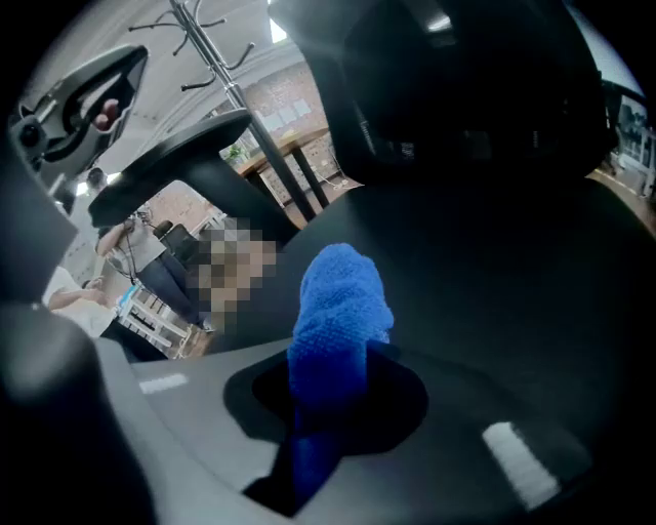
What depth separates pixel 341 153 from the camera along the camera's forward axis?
27.0cm

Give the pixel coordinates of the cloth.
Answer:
(340,304)

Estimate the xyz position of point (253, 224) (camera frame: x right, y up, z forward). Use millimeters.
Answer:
(-115, 55, 218)

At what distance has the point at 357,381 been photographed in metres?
0.068

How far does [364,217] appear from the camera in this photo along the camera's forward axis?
0.715 ft

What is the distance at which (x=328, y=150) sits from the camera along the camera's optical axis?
244.0 cm

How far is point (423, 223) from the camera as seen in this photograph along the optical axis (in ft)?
0.552

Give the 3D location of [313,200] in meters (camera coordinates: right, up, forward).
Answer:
(-0.261, 0.952, 2.363)

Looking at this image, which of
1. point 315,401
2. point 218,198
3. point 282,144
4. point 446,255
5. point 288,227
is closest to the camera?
point 315,401

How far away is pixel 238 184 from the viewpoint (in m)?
0.188

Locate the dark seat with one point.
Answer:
[513,308]

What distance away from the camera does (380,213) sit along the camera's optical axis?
21.2 centimetres

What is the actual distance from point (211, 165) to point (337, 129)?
217mm

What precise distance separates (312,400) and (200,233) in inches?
118.09

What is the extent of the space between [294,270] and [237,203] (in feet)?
0.417

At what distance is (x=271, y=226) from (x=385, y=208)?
18.1 cm

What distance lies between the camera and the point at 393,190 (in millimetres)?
253

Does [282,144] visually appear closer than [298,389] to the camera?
No

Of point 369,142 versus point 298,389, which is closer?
point 298,389
